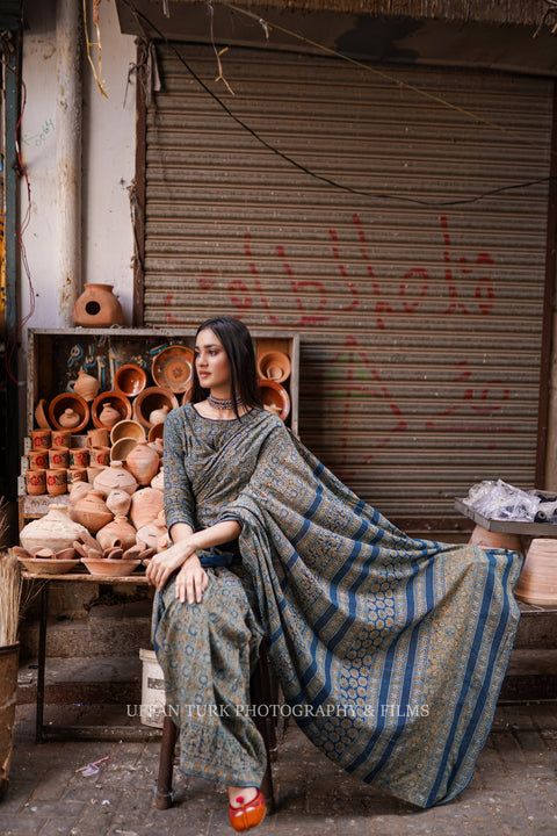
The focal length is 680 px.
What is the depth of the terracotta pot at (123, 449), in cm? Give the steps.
Endpoints: (130, 437), (112, 461)
Actual size: about 18.4 cm
Size in the image = sqrt((130 - 112)^2 + (461 - 437)^2) = 30 px
Distance = focal length * actual size / size in the image = 680 * 18.4 / 30 = 417.1 cm
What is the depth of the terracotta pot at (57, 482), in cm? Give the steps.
Endpoints: (56, 468), (56, 496)
Actual size: about 16.6 cm
Size in the image = 496 - 468 = 28 px
Distance = focal length * actual size / size in the image = 680 * 16.6 / 28 = 403.1 cm
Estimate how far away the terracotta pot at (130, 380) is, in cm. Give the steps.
Endpoints: (130, 363), (130, 398)
Actual size: about 22.4 cm
Size in the image = 398 - 363 = 35 px
Distance = focal length * actual size / size in the image = 680 * 22.4 / 35 = 435.2 cm
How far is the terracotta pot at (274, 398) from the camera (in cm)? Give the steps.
Endpoints: (259, 379), (284, 421)
Actual size: about 31.7 cm
Size in the image = sqrt((284 - 259)^2 + (421 - 379)^2) = 49 px
Distance = focal length * actual size / size in the image = 680 * 31.7 / 49 = 439.9 cm
